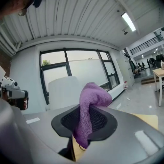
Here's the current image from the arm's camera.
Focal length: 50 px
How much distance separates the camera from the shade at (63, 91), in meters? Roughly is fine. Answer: 0.16 m
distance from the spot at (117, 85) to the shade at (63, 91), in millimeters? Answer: 2984 mm
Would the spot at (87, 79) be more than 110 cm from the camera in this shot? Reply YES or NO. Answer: YES
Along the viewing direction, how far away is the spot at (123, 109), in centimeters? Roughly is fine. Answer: 99 cm
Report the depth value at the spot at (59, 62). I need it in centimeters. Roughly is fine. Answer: 148 cm
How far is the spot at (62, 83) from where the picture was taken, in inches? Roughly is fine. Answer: 7 in
